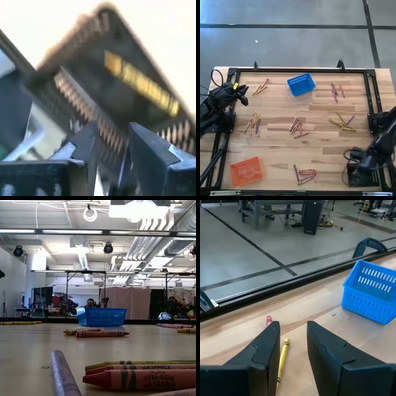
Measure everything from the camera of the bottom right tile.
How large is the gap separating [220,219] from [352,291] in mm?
4068

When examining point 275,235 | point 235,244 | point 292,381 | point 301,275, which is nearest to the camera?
point 292,381

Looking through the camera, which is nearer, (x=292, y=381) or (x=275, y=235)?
(x=292, y=381)

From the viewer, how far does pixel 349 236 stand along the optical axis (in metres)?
3.82

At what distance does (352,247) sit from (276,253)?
4.950 feet

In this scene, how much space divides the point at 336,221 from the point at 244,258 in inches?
128.90

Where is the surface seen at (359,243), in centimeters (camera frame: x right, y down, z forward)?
(22.4, -19.9, 67.4)

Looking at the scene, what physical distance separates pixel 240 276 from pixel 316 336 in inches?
80.66

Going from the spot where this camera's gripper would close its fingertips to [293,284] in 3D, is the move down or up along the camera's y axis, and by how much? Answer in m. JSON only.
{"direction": "up", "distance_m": 0.052}

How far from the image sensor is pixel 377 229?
4597 millimetres

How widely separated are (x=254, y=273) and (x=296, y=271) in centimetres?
54.0

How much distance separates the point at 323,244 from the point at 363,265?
2.94 meters

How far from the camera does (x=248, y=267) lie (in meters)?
2.18

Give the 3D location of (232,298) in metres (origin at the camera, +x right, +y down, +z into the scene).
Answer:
(-0.126, 0.002, 0.331)

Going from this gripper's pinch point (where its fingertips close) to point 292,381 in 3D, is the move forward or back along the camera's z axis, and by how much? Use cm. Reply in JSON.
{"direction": "forward", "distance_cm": 12.7}

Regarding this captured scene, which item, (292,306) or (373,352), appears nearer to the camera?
(373,352)

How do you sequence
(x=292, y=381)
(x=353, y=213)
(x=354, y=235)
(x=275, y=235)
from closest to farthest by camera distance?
(x=292, y=381) → (x=275, y=235) → (x=354, y=235) → (x=353, y=213)

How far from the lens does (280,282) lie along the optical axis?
39.8 cm

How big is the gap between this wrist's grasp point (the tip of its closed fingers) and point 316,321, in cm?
23.2

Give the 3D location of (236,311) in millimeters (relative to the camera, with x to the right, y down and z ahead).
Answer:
(-116, 25, 321)

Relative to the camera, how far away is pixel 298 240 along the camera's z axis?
127.85 inches

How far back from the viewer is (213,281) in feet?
6.02

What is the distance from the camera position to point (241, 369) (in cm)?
3.4

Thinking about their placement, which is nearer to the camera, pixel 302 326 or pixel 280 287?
pixel 302 326

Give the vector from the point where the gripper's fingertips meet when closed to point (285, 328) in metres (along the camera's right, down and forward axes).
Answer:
(-0.021, 0.033, 0.200)

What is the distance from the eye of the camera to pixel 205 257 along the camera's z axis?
7.303 ft

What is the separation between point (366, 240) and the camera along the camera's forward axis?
656mm
